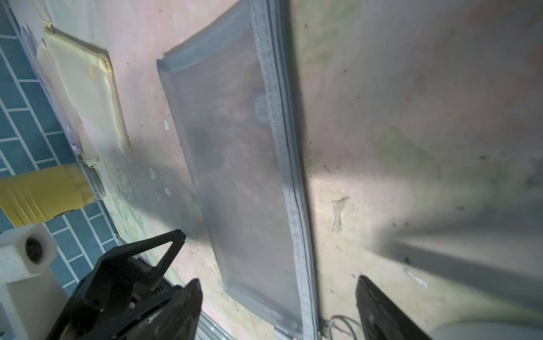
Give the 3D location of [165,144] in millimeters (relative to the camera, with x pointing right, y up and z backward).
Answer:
(-121, 32, -213)

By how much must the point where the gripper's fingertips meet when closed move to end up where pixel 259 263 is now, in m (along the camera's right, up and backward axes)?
(-0.014, -0.026, -0.082)

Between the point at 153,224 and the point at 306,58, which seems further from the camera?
the point at 153,224

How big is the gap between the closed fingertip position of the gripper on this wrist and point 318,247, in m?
0.046

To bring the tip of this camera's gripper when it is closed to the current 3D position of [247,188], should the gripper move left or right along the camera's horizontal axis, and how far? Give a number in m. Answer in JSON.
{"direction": "left", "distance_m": 0.021}

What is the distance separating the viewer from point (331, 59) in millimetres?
88

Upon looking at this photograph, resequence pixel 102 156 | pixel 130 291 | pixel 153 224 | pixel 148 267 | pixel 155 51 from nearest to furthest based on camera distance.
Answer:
pixel 155 51
pixel 130 291
pixel 148 267
pixel 153 224
pixel 102 156

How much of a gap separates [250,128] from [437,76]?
97 millimetres

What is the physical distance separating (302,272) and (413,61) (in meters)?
0.126

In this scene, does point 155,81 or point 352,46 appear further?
point 155,81

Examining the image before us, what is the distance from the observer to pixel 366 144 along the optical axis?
9.1 cm

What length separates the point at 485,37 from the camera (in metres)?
0.060

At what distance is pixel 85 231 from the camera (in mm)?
605

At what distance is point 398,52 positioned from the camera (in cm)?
7.4

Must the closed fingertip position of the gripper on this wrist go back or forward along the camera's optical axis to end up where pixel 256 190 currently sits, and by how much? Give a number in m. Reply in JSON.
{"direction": "forward", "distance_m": 0.052}

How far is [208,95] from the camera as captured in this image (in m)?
0.143

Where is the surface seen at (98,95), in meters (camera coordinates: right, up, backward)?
(-0.246, 0.105, -0.268)

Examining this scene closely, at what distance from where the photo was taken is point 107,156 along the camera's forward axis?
38.2cm

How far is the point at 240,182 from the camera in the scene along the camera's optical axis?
0.506 ft

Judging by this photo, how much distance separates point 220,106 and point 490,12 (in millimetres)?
133

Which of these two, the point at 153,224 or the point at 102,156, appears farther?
the point at 102,156

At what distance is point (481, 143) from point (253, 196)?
0.411 feet

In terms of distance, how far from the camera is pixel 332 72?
0.293 feet

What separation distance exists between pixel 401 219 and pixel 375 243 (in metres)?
0.020

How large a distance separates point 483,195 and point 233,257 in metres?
0.195

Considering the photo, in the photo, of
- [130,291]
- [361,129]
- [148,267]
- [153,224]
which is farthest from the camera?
[153,224]

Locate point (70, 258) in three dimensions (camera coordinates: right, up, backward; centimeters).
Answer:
(-62.3, -23.5, -58.2)
